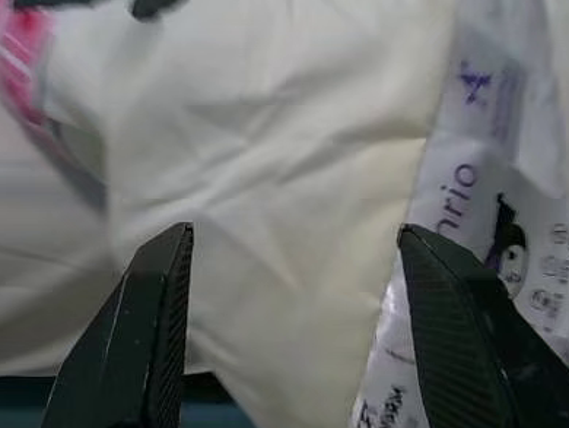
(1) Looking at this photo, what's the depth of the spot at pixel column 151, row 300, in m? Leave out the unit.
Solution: 0.083
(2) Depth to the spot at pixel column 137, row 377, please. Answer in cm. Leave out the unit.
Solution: 7.3
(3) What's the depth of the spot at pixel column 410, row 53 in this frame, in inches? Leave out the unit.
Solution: 7.6
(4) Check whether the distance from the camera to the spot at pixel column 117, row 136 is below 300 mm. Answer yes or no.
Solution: Yes.
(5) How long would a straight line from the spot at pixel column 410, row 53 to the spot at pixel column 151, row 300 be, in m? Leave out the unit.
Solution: 0.141
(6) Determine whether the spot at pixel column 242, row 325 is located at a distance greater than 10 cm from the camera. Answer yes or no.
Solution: Yes.
